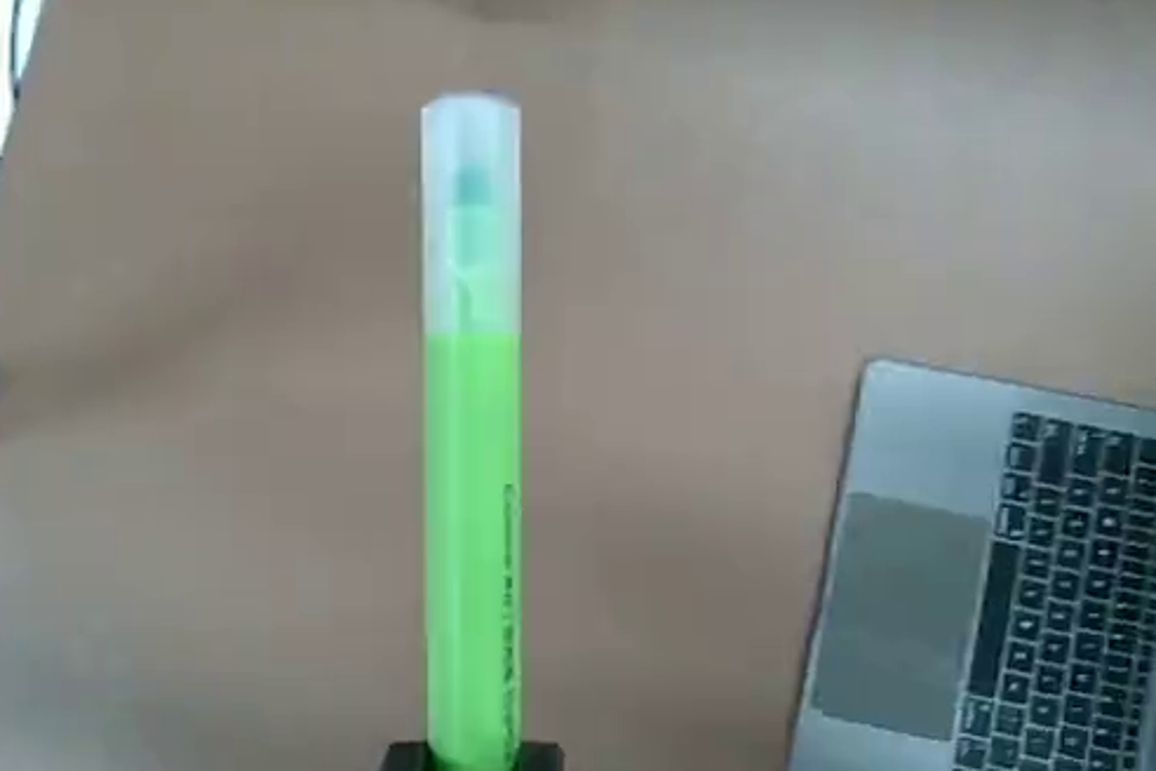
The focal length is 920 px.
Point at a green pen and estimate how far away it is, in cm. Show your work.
Pixel: (471, 132)
Endpoints: (426, 508), (520, 507)
Span in pixels = √((520 - 426)² + (508 - 507)²) = 94 px
True span ≈ 1.5 cm
Depth = focal length · true span / span in pixels = 920 · 1.5 / 94 = 14.7 cm
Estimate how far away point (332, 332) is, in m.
0.596
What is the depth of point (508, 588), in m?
0.143
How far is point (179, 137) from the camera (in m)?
0.617
